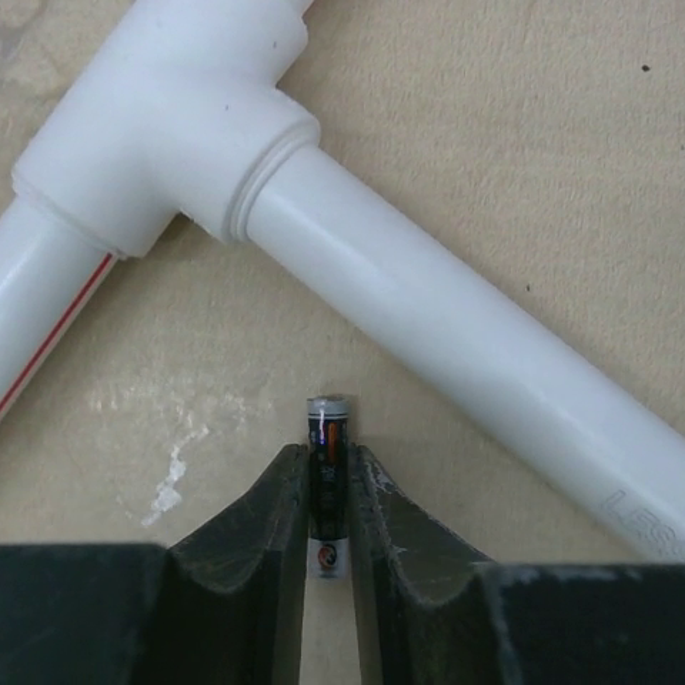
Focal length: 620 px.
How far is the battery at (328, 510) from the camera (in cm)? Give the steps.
Actual size ≈ 4.3 cm
Edges: (328, 396), (328, 578)
Size in pixels = 578 - 396 = 182 px
Depth = focal length * actual size / size in pixels = 620 * 4.3 / 182 = 14.6 cm
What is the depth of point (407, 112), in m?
0.153
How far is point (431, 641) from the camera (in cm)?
4.7
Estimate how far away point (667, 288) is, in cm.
14.7
